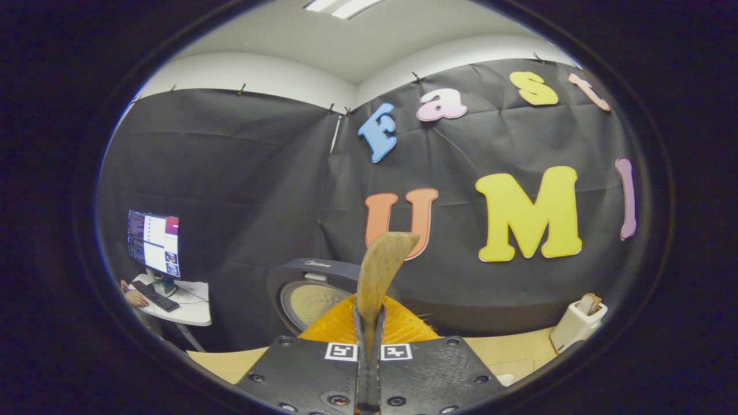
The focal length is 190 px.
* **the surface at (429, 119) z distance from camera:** 0.67 m
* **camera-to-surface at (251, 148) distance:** 0.92 m
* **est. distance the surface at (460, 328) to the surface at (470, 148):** 0.71 m
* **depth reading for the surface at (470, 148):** 0.55 m
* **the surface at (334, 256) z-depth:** 0.94 m
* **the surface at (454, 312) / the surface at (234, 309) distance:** 1.13 m
